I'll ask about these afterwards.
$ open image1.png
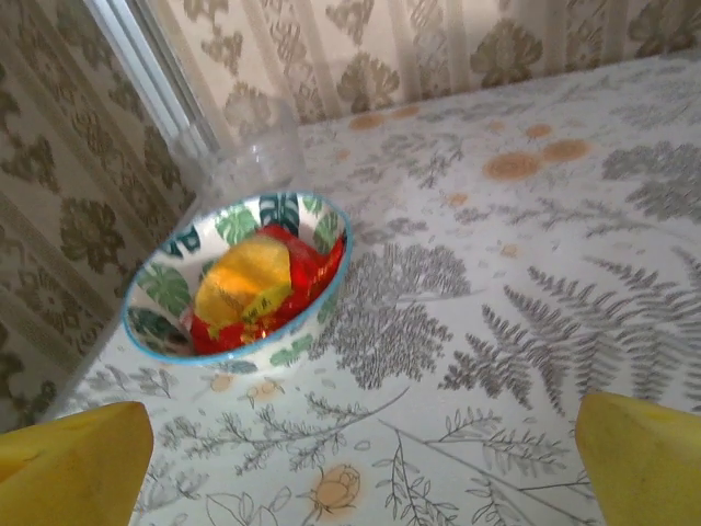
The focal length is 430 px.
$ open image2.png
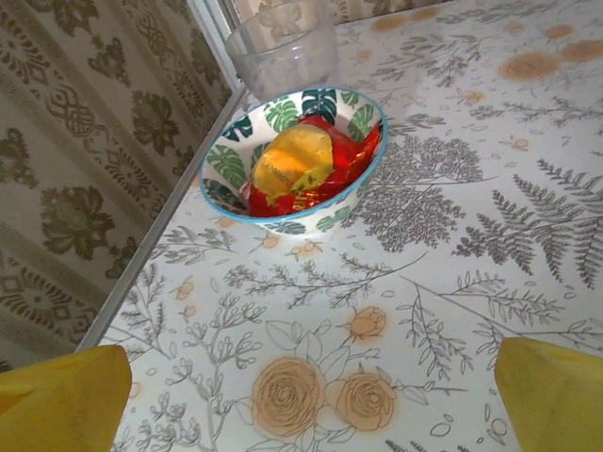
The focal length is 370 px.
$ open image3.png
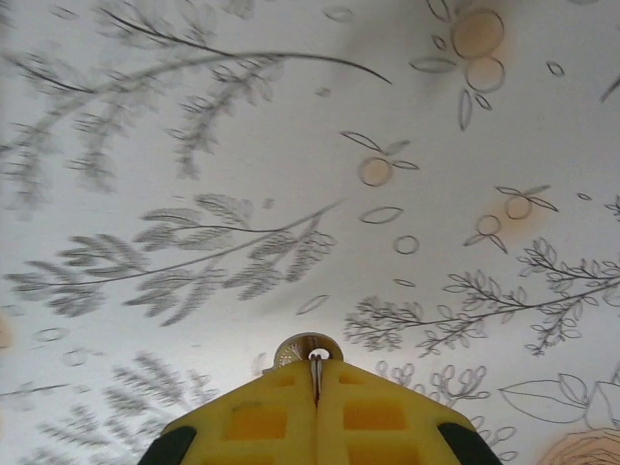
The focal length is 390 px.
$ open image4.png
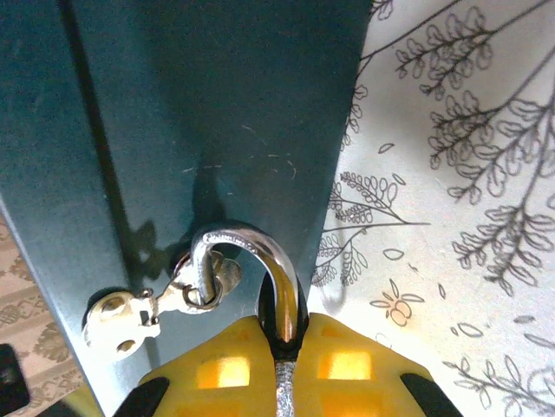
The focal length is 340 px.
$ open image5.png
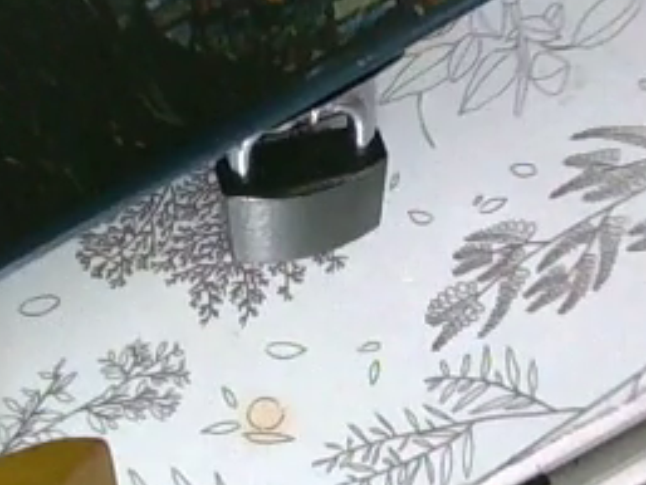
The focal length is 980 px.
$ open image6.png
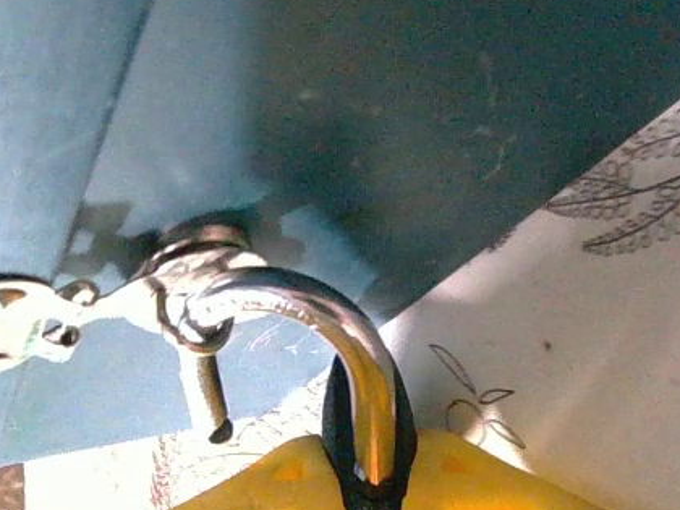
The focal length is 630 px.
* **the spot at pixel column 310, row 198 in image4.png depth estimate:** 4 inches
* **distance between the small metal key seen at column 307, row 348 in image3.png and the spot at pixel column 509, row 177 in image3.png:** 3 inches
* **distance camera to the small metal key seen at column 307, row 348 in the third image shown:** 5 inches
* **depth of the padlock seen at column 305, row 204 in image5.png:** 7 inches
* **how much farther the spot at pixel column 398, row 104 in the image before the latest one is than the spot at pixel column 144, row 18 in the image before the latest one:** 3 inches
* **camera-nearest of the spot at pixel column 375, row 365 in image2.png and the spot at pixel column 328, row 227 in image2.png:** the spot at pixel column 375, row 365 in image2.png
